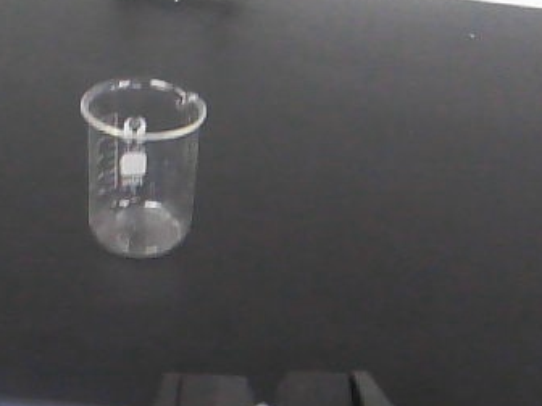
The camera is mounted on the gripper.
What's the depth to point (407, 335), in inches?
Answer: 18.9 in
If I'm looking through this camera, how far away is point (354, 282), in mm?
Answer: 515 mm
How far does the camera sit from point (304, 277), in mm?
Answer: 514 mm
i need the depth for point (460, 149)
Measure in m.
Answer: 0.686 m
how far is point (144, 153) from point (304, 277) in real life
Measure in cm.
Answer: 13.3 cm
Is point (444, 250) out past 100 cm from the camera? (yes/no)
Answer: No
